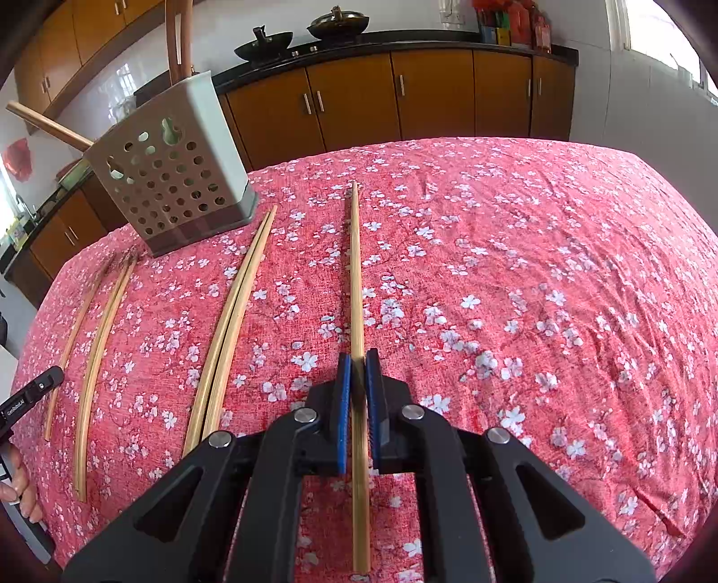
The distance from the camera to pixel x=411, y=339 is 13 cm.
The distance between the lens and pixel x=398, y=98 is 105 cm.
From the viewpoint of this photo, pixel x=444, y=153 is 27 cm away.
The actual distance between pixel x=178, y=434 and pixel x=398, y=98 is close to 138 cm.
